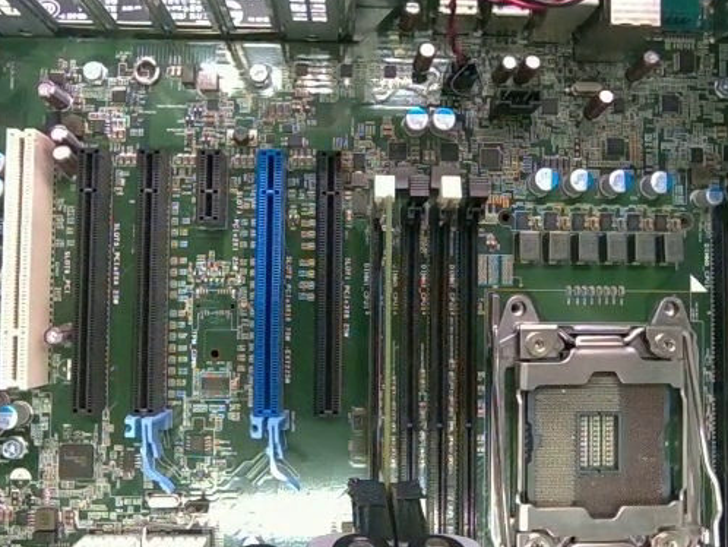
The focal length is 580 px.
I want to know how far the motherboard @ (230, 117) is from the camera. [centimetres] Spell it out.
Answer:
twenty-one centimetres
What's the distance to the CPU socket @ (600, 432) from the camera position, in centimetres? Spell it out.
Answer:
twenty centimetres
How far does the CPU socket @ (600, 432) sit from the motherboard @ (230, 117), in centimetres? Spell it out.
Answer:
seventeen centimetres
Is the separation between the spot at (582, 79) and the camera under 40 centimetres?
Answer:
yes
